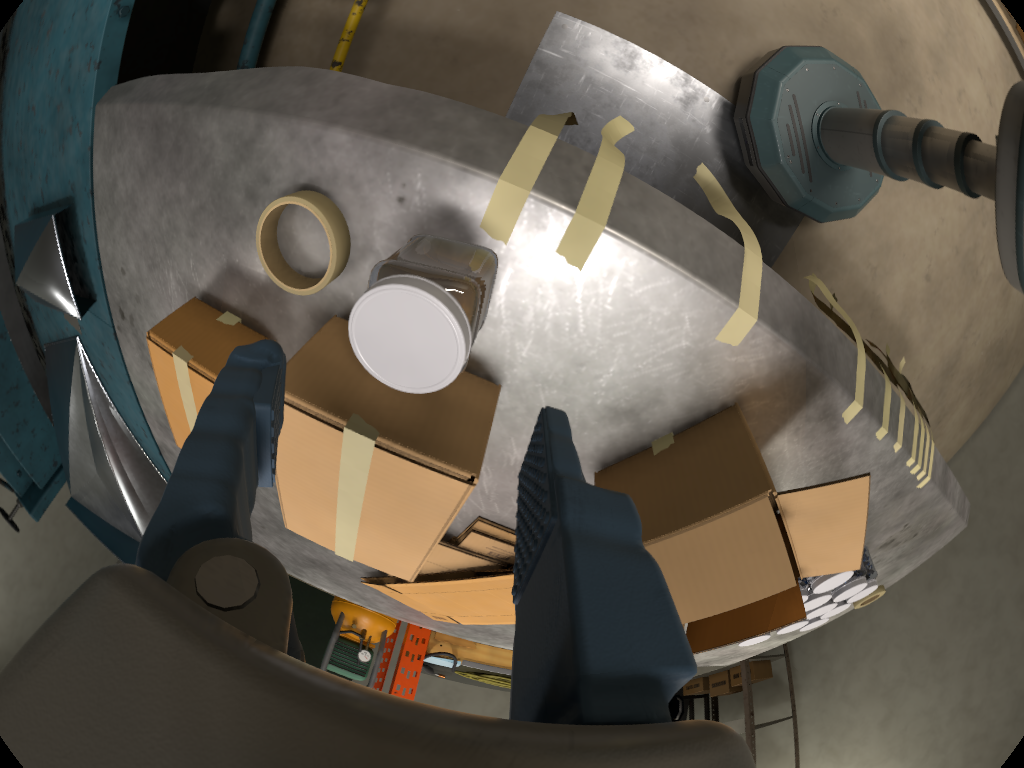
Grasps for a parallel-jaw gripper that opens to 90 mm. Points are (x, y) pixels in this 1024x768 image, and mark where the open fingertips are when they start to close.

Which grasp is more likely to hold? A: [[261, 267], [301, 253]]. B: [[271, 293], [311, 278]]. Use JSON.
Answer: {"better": "A", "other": "finger_hits_object"}

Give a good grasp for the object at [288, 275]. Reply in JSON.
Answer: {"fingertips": [[300, 165], [310, 228]]}

